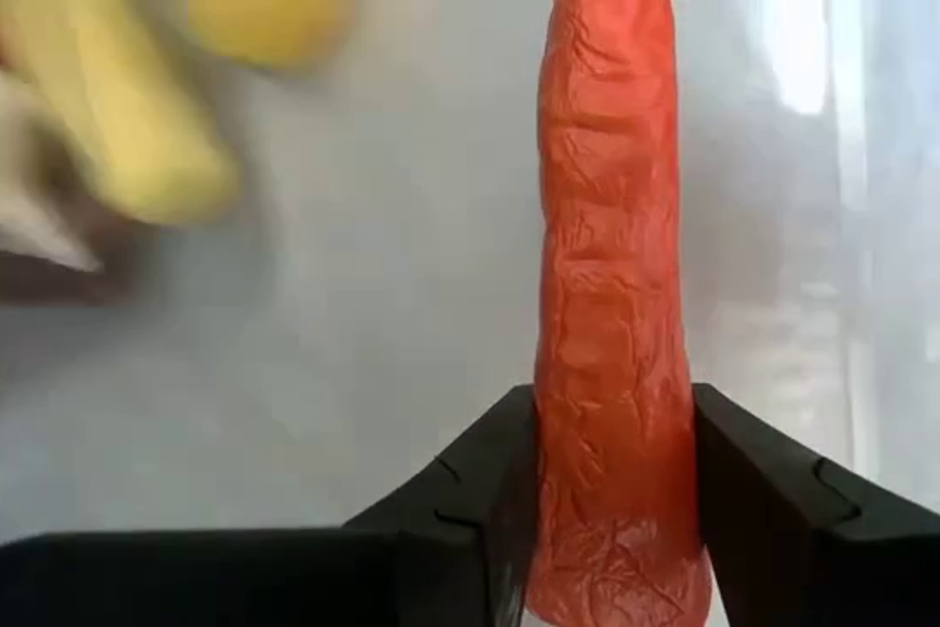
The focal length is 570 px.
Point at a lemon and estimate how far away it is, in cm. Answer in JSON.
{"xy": [277, 33], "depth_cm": 18.8}
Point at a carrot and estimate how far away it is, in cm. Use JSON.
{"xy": [622, 566], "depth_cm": 8.7}
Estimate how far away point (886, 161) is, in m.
0.171
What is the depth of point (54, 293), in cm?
24.8
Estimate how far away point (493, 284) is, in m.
0.207
